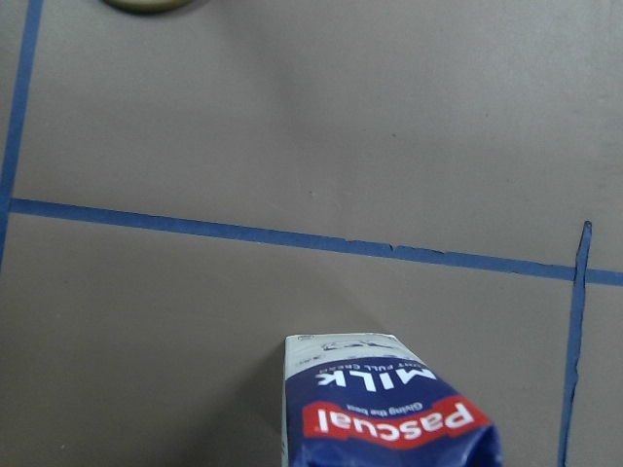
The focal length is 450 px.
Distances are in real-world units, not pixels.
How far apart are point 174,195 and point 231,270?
0.211 feet

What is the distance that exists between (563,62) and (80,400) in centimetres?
40.7

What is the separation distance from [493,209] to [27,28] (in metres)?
0.345

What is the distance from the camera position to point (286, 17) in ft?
1.040

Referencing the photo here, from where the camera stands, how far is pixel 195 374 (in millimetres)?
303

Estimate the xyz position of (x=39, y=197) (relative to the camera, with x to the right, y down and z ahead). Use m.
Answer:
(-0.184, -0.026, 0.305)

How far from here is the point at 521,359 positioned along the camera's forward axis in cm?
31.2

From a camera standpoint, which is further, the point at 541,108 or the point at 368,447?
the point at 541,108

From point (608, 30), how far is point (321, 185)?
0.238m

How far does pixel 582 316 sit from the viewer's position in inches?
12.40

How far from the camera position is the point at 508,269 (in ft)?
1.032

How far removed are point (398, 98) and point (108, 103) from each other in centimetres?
20.0

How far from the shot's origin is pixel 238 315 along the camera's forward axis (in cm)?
30.6

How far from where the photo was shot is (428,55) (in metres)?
0.319

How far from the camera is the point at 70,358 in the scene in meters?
0.300

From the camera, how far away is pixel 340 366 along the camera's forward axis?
0.634 feet

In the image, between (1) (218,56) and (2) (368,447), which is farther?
(1) (218,56)

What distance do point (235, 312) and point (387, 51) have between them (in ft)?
0.691

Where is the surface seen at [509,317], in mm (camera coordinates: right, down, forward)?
(137, 56, 313)

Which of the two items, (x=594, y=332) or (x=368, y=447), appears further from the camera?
(x=594, y=332)

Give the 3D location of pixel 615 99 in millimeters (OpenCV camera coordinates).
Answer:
(218, -98, 323)
